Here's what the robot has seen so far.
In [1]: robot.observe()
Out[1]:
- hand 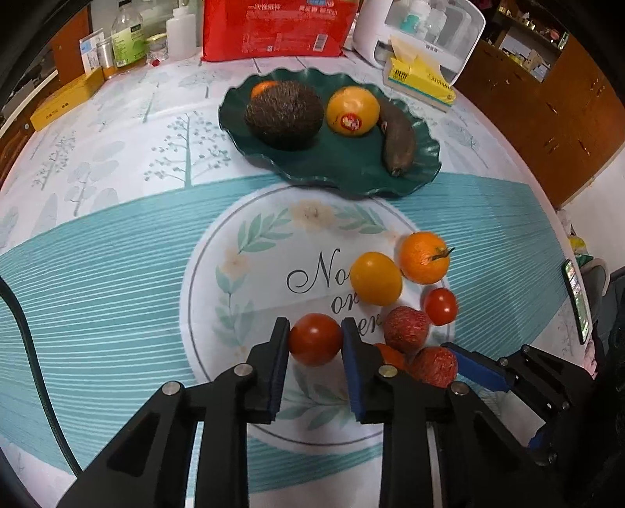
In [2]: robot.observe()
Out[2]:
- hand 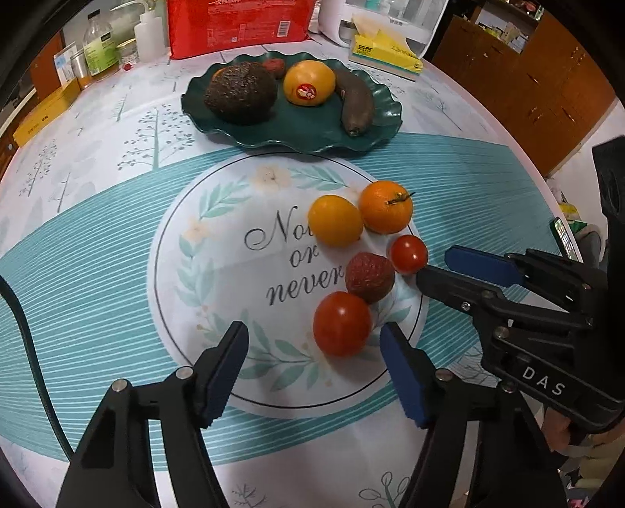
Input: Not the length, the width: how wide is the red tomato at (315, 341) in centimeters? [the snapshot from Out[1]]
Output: 2.5 cm
